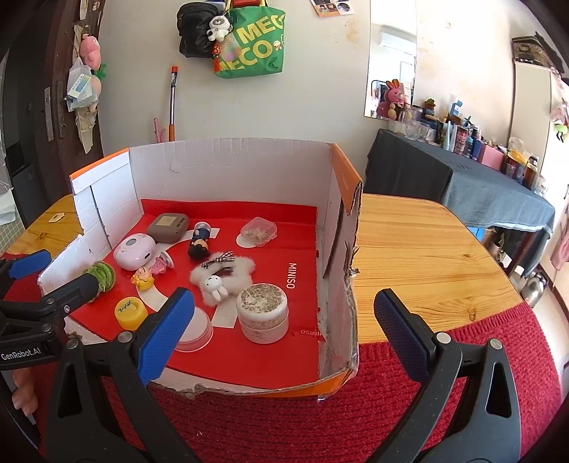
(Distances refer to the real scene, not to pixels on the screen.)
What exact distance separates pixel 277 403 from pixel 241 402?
0.023 m

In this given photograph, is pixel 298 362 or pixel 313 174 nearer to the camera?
pixel 298 362

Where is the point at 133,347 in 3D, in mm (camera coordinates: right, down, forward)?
(-53, 43, 56)

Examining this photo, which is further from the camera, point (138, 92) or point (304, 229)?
point (138, 92)

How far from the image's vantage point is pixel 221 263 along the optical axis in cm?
20.0

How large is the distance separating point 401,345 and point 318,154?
20.2 cm

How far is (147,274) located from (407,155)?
940 millimetres

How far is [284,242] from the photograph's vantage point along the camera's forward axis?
9.76 inches

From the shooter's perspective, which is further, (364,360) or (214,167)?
(214,167)

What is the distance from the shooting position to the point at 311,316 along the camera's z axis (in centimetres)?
16.6

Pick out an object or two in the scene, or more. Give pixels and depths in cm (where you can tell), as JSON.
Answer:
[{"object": "green tote bag", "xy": [249, 39], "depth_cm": 70.3}, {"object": "white fluffy hair clip", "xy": [222, 276], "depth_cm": 18.3}, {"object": "small clear plastic box", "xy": [259, 232]}, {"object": "white jar", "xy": [262, 312], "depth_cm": 12.9}]

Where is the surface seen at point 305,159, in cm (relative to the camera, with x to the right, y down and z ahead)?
(2.5, -7.6, 23.3)

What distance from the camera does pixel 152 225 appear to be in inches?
9.37

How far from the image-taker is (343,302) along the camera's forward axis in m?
0.133

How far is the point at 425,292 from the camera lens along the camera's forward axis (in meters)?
0.193

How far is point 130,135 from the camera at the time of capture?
109.5 cm

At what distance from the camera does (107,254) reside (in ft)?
0.710

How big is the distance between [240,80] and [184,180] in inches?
39.12
